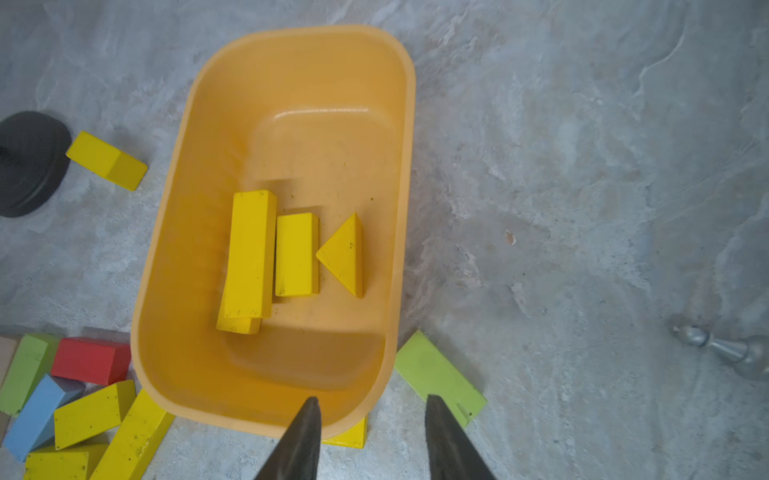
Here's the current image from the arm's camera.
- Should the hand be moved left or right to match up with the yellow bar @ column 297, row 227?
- left
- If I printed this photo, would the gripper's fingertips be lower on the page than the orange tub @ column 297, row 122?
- yes
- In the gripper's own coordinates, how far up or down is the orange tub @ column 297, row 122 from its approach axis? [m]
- 0.08 metres up
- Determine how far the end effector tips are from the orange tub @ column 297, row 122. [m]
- 0.24 metres
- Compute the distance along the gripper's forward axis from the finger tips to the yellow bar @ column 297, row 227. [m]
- 0.14 metres
